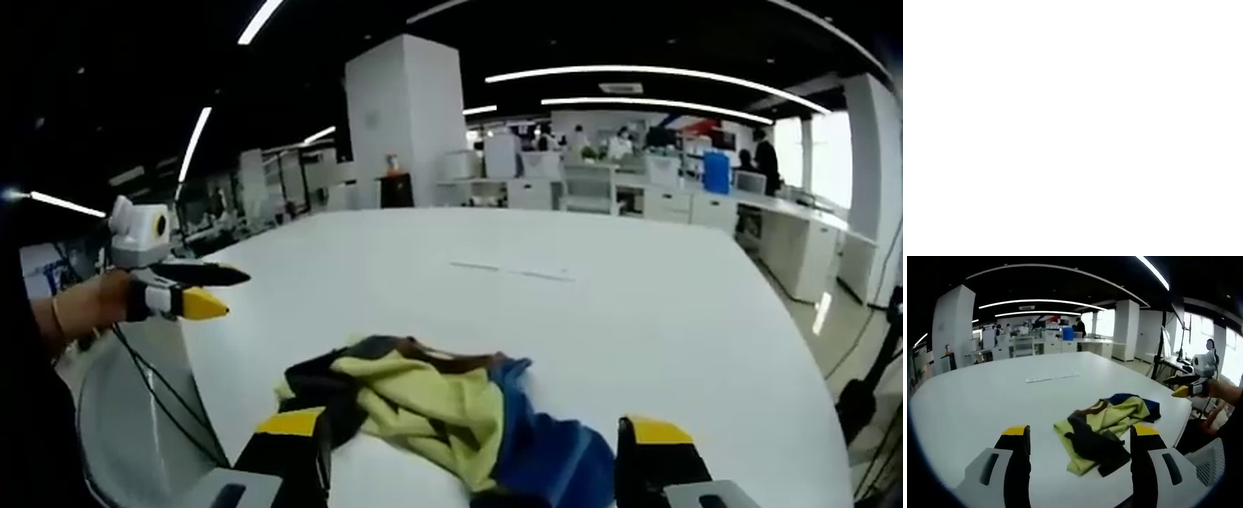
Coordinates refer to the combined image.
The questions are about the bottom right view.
Prompt: Judging from the image, how far is pixel 1033,448 from the big white table at pixel 985,403 in mm?
Response: 299 millimetres.

Prompt: I wonder if pixel 1039,394 is further away from the camera than pixel 1134,379.
Response: No.

Prompt: Compare the depth of pixel 1147,329 and the big white table at pixel 985,403; which is closer to the camera?
Response: The big white table at pixel 985,403.

